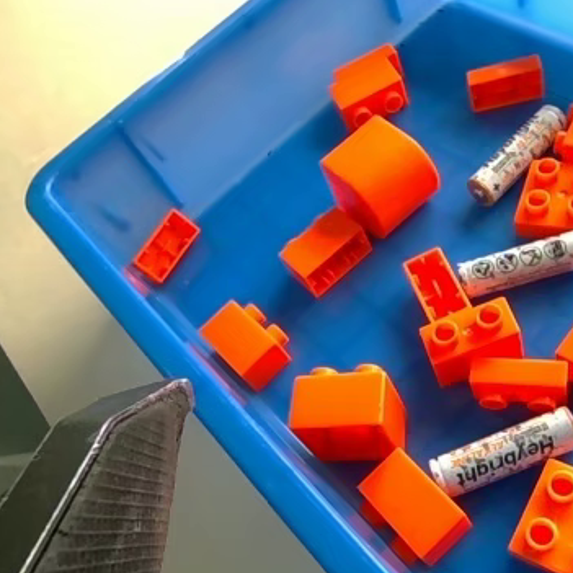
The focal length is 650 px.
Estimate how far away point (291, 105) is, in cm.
29.4
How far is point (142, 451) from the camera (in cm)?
8.2
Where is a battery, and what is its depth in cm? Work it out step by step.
Location: (508, 453)
Endpoints: (498, 433), (514, 473)
Size in pixels = sqrt((514 - 498)^2 + (473 - 433)^2) = 43 px
Actual size: about 1.3 cm
Depth = focal length * actual size / size in pixels = 650 * 1.3 / 43 = 19.7 cm
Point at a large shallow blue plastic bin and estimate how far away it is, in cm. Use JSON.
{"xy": [221, 139], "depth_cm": 28.1}
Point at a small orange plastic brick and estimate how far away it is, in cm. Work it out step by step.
Location: (235, 332)
Endpoints: (219, 312), (279, 372)
Size in pixels = sqrt((279 - 219)^2 + (372 - 312)^2) = 85 px
Actual size: about 3.3 cm
Depth = focal length * actual size / size in pixels = 650 * 3.3 / 85 = 25.2 cm
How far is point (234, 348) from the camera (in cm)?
23.3
